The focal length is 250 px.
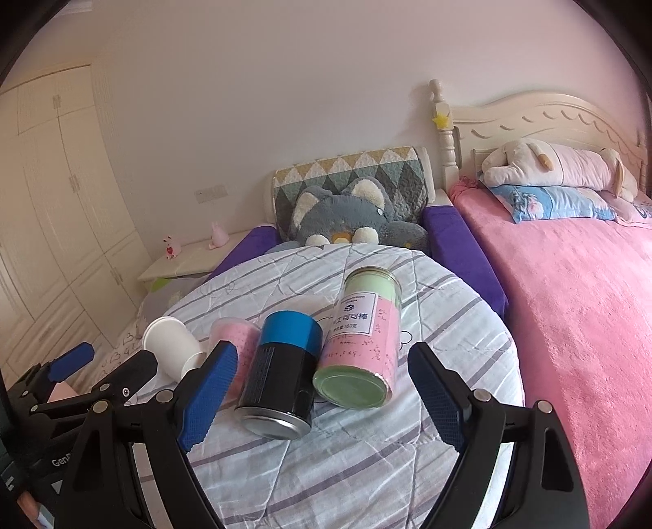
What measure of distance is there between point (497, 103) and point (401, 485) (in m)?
1.317

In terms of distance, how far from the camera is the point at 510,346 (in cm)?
20.9

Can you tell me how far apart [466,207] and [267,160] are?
0.973 meters

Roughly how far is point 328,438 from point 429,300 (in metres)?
0.200

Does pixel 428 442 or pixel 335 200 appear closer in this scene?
pixel 428 442

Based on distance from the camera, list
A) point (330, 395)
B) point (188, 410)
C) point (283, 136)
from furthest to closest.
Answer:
point (283, 136), point (330, 395), point (188, 410)

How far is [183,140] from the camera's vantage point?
118.0 cm

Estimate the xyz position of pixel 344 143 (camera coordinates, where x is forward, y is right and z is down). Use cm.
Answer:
(105.9, 10.4, -63.5)

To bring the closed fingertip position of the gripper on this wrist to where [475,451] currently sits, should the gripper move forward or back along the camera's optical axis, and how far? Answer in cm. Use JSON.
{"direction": "back", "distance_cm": 8.4}

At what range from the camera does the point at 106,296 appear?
1.376m

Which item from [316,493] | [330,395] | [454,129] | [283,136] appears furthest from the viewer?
[283,136]

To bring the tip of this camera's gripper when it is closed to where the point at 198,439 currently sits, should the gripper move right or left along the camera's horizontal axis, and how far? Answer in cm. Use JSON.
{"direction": "left", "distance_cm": 4.3}

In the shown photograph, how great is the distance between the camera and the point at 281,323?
0.234 m

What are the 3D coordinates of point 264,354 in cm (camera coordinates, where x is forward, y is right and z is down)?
(20.7, -4.9, 6.6)

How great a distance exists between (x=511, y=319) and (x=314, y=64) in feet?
4.079

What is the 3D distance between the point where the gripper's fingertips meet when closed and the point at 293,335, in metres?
0.100

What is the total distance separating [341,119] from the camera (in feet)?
3.250

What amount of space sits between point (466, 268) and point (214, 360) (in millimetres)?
601

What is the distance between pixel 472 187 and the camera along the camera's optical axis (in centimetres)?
94.3

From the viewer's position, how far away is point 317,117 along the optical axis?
1008 millimetres

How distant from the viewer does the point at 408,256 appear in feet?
1.259

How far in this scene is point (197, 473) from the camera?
164 mm

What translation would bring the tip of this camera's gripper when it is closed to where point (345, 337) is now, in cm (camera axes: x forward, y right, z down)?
(6.6, 1.8, 1.1)

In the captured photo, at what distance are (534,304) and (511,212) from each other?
450 millimetres

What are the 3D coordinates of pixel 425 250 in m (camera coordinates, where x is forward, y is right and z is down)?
(0.750, 0.330, -0.089)

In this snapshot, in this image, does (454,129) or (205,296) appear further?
(454,129)

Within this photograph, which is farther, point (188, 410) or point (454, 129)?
point (454, 129)
